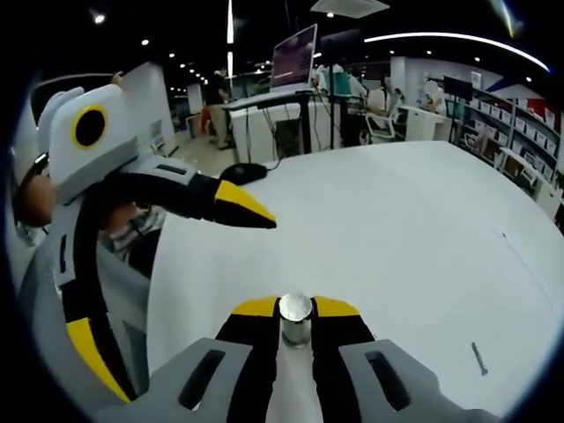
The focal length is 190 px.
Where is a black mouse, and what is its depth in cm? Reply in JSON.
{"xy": [240, 174], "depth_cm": 36.7}
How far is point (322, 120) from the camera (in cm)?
176.1
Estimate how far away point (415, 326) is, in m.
0.13
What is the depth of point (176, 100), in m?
3.37
